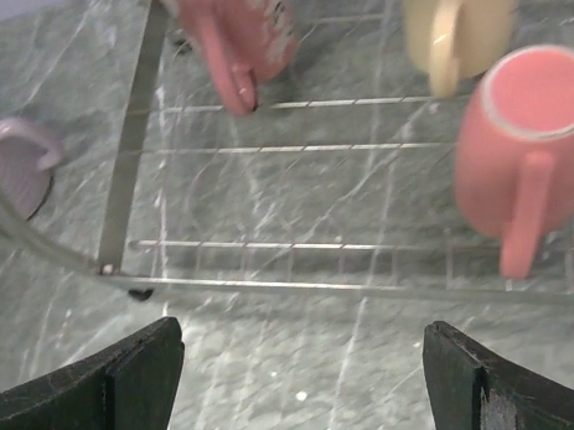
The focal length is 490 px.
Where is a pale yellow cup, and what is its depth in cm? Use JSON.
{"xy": [458, 17], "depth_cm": 30.1}
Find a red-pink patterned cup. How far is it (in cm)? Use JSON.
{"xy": [234, 17], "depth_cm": 34.0}
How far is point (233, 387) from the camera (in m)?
0.397
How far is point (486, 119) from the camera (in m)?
0.249
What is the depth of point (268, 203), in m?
0.433
